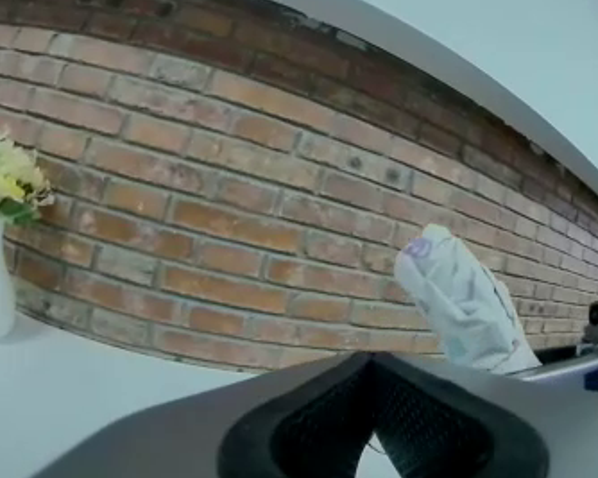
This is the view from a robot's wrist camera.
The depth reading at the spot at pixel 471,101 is 51.3 cm.
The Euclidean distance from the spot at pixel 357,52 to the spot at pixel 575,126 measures 59.0 cm.
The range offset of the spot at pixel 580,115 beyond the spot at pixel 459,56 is 6.3 cm.
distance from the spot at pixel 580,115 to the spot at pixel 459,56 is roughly 45.9 cm
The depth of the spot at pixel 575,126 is 42.2 cm.
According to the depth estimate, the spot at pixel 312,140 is 47.9 cm from the camera.
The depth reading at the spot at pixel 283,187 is 48.3 cm.
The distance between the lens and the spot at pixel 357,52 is 46.4 cm.
